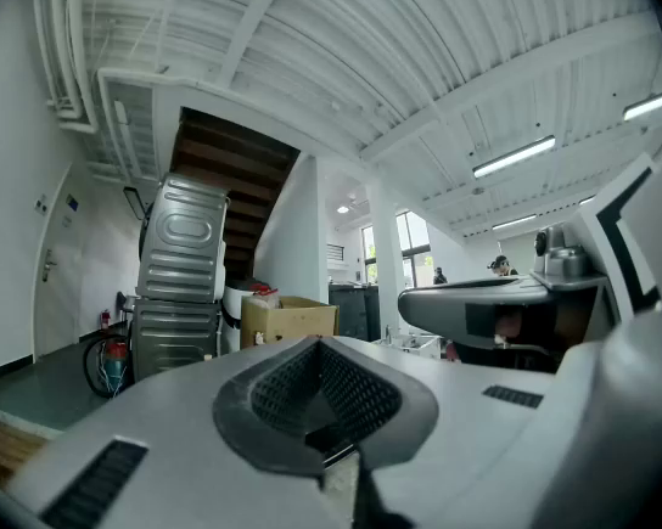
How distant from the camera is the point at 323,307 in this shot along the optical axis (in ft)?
4.029

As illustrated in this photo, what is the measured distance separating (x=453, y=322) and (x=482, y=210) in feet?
16.876

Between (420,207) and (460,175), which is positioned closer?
(460,175)

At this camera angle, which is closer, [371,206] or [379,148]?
[379,148]

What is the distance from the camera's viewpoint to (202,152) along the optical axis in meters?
1.357

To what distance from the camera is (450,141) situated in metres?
1.775

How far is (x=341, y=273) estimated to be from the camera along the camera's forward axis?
493.0 cm

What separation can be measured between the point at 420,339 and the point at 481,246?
5.128 m

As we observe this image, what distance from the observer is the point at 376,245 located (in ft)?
6.976

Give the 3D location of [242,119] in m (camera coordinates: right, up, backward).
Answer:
(-0.741, 1.222, -1.176)

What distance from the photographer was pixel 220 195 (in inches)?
44.02

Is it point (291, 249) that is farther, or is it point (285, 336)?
point (291, 249)

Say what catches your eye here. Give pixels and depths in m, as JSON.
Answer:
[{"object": "cardboard box", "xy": [287, 319], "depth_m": 1.058}]

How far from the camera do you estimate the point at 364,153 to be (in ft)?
6.439

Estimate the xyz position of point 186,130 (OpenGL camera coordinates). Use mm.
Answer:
(-1346, 1233, -1156)

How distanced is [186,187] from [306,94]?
1.298 meters

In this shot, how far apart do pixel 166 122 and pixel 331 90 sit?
4.982 feet

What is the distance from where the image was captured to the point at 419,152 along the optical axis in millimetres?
1998
